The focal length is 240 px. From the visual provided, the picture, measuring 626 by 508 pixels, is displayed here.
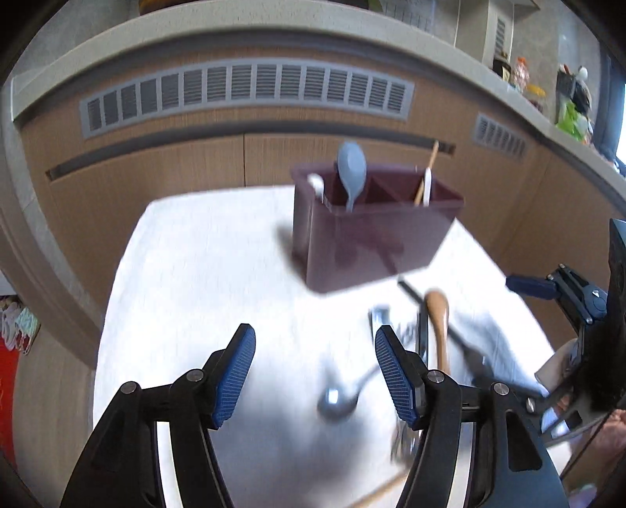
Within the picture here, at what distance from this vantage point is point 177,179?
0.353m

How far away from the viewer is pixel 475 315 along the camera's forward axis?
246 millimetres

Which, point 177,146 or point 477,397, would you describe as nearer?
point 477,397

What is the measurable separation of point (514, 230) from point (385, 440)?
0.854 meters

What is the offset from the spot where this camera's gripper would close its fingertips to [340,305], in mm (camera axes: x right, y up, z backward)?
(28, -7, -111)

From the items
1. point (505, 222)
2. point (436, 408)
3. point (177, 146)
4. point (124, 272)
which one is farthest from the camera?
point (505, 222)

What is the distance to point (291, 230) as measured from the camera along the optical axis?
1.049ft

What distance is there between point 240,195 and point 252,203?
0.034 m

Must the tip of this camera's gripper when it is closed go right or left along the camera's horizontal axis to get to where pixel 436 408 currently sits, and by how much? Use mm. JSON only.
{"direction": "right", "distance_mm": 37}

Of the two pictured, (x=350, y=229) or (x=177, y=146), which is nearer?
(x=350, y=229)

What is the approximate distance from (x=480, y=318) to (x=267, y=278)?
0.264 meters

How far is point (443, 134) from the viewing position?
400 millimetres

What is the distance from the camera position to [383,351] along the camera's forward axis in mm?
99

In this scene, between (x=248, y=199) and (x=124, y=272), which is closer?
(x=124, y=272)

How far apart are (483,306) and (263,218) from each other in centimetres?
32.9

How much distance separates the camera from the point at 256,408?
0.520ft

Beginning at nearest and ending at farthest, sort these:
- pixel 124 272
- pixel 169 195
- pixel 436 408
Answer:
pixel 436 408
pixel 124 272
pixel 169 195

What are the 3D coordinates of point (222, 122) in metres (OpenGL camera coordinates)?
(-0.143, 0.223, -0.312)

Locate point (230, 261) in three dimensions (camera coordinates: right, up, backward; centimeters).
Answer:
(-9.6, 0.3, -26.6)

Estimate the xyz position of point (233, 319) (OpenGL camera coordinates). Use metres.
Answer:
(-0.076, -0.052, -0.214)

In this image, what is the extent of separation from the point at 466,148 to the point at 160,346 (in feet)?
2.151

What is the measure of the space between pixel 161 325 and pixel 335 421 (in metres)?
0.179

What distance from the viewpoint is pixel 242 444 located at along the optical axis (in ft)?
0.446

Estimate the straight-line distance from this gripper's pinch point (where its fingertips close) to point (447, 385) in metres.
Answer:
0.080

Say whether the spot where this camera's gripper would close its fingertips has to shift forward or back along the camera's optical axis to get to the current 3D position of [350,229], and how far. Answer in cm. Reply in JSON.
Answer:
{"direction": "forward", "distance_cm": 6.1}

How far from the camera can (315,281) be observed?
0.777 feet

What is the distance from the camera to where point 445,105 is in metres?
0.351
